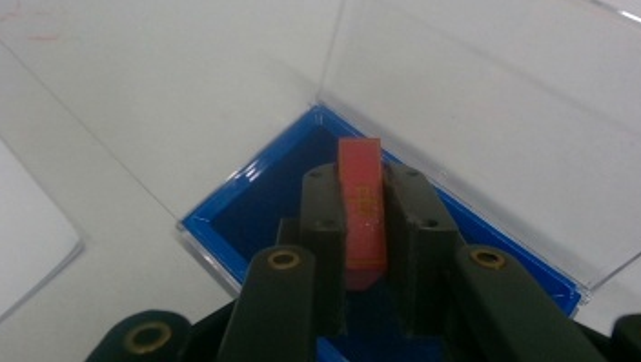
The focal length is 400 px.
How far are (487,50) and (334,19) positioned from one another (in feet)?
0.300

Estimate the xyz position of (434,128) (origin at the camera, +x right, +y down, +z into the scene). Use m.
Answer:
(0.057, -0.027, 0.198)

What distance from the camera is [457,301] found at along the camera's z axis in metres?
0.068

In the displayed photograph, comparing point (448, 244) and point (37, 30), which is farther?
point (37, 30)

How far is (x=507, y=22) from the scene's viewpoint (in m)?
0.230

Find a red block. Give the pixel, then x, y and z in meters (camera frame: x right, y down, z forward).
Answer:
(359, 195), at (0.010, 0.004, 0.097)

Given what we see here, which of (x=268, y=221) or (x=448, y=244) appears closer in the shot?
(x=448, y=244)

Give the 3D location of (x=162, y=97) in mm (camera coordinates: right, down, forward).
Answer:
(-86, -46, 216)

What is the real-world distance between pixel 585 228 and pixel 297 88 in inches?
5.99

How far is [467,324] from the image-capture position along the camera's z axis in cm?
6.7

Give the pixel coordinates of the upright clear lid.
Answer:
[525, 120]

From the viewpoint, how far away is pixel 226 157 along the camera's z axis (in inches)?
7.69

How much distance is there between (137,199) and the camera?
0.186 metres

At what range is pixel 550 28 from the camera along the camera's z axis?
22.7 cm

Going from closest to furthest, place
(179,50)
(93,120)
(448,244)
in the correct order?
(448,244)
(93,120)
(179,50)

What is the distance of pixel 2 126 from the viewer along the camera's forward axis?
8.30 inches

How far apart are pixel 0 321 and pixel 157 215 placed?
0.236 feet

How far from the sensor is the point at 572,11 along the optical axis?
0.234 m

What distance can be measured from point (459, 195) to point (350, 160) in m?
0.093
